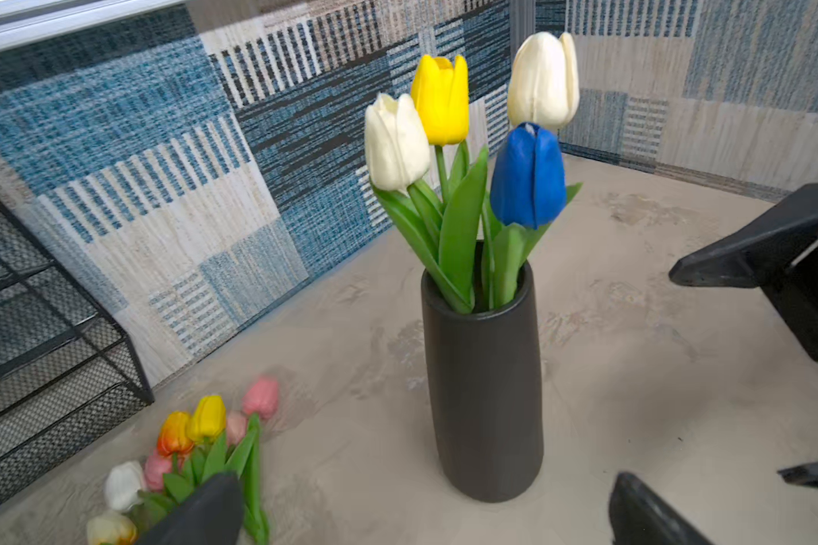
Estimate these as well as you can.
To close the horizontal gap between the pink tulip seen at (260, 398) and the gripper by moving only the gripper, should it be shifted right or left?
left
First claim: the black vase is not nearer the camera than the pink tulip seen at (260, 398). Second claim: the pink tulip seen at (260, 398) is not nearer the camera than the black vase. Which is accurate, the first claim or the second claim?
the second claim
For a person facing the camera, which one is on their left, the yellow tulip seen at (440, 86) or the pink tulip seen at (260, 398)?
the yellow tulip
